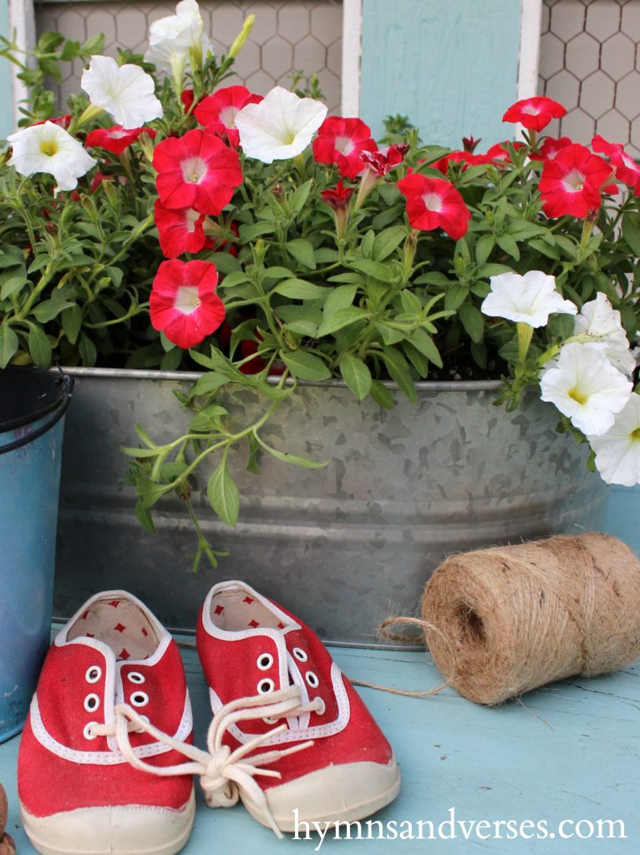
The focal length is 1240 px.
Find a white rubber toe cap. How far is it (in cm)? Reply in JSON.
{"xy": [329, 794], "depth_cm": 60.2}
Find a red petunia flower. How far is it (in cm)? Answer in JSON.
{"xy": [185, 301], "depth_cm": 70.3}
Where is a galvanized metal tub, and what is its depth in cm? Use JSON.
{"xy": [328, 510], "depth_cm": 75.3}
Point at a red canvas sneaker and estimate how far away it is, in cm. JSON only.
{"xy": [286, 718], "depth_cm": 63.7}
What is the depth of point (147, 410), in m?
0.744
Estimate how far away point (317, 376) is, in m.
0.700
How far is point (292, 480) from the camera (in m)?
0.748
